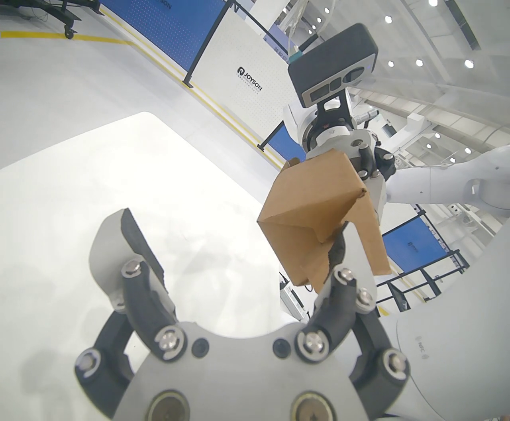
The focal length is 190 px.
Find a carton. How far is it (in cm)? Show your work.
Location: (314, 207)
Opposite edges: (271, 246), (373, 207)
Apparent size = √((373 − 271)² + (246 − 207)²) = 109 px
Real size ≈ 8.1 cm
Distance = focal length × real size / apparent size = 190 × 8.1 / 109 = 14.1 cm
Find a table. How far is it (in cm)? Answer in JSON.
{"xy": [80, 191], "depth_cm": 31.7}
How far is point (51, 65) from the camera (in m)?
1.22
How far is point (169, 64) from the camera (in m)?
2.60
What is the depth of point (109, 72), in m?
1.64
